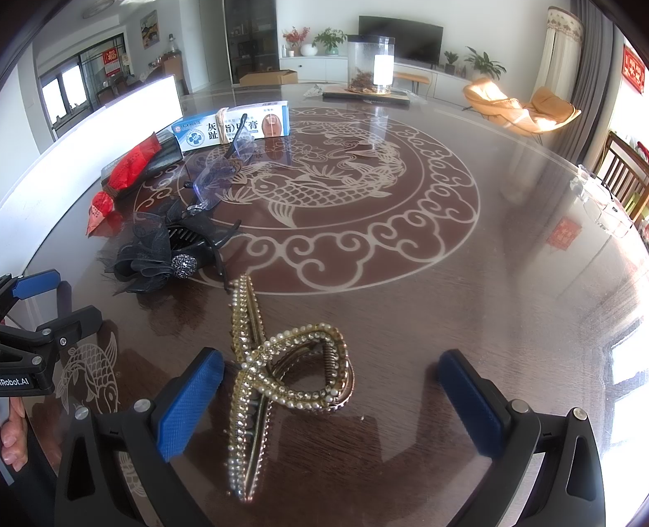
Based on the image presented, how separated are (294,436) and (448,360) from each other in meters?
0.075

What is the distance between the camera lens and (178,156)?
24.4cm

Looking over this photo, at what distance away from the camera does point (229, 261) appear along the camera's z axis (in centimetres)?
15.1

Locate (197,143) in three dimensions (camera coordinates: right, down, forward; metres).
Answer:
(-0.155, -0.149, 0.259)

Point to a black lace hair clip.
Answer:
[160, 252]

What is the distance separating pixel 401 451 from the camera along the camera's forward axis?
84mm

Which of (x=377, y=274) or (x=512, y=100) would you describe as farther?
(x=512, y=100)

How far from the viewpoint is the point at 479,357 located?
0.108 m

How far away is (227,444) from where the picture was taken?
8.6 cm

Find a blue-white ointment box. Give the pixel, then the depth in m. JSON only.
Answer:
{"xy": [238, 126], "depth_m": 0.228}

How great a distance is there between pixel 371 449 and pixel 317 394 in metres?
0.041

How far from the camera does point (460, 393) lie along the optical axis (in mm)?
79

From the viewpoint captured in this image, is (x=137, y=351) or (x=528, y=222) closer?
(x=137, y=351)

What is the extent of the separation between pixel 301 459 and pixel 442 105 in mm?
578

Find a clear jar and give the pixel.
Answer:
[370,64]

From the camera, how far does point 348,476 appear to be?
78 millimetres

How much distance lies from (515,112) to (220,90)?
5.550ft

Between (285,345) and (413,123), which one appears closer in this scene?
(285,345)

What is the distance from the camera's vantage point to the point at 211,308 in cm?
13.1

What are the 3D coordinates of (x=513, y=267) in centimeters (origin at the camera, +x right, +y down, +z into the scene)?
(13.5, 0.1, 14.5)
